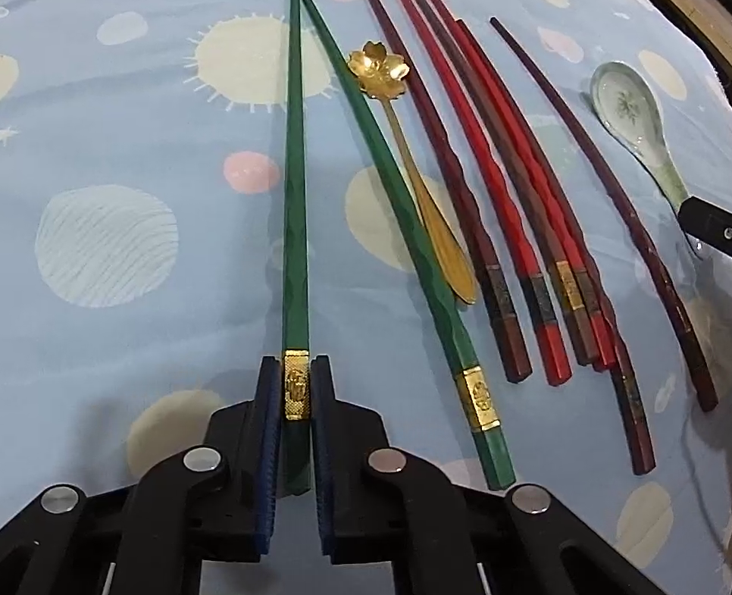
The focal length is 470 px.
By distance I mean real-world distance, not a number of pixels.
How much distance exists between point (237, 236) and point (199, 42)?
0.101m

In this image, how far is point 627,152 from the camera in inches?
8.80

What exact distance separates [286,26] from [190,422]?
6.99 inches

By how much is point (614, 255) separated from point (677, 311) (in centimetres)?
4.3

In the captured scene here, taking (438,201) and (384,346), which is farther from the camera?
(438,201)

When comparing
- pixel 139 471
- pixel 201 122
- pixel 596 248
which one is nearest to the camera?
pixel 139 471

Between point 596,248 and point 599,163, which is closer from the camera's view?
point 596,248

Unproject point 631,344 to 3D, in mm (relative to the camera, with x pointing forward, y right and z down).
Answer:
(171, 111, 22)

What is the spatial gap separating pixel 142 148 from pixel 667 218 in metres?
0.252

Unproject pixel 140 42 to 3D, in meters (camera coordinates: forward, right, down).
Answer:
(0.166, -0.098, -0.113)

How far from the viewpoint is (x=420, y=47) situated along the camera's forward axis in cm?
21.0

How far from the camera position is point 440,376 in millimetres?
145

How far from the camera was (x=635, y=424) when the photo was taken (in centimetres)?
15.3

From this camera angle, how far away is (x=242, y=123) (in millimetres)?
162

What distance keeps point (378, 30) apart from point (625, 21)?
0.273 metres

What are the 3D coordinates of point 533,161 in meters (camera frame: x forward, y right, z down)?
(0.189, 0.074, -0.057)

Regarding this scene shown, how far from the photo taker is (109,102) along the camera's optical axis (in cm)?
15.0

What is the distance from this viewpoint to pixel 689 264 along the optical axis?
202 mm

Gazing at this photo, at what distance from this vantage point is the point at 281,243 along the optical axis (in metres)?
0.148

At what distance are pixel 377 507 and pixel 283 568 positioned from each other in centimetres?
6.4

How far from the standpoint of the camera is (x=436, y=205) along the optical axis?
0.562 ft

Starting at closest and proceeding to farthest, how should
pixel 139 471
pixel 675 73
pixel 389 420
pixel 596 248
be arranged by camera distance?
1. pixel 139 471
2. pixel 389 420
3. pixel 596 248
4. pixel 675 73

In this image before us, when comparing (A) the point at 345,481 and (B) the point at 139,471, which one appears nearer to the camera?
(A) the point at 345,481
